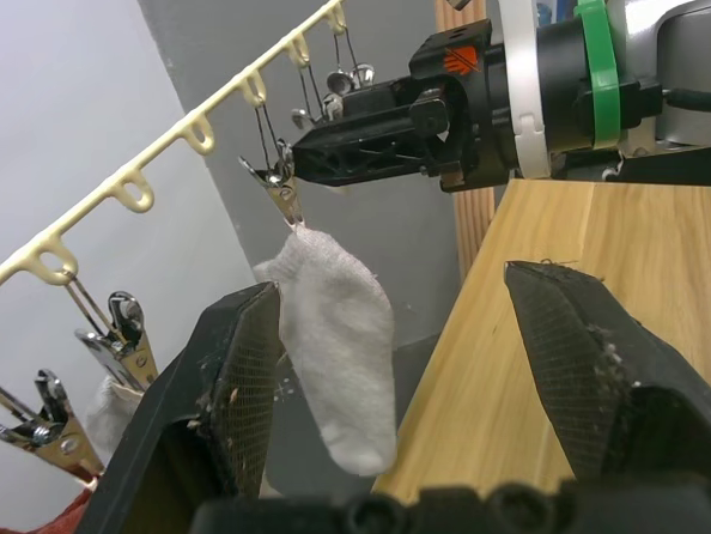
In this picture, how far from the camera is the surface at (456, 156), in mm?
Close to 179 mm.
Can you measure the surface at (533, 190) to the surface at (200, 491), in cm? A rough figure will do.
Best guess: 58 cm.
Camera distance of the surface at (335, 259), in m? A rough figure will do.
About 0.21 m.
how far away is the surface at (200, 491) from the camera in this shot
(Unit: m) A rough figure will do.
Around 0.07 m.
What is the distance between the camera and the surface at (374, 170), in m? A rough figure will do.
The depth is 0.19 m.
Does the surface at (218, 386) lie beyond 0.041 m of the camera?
yes
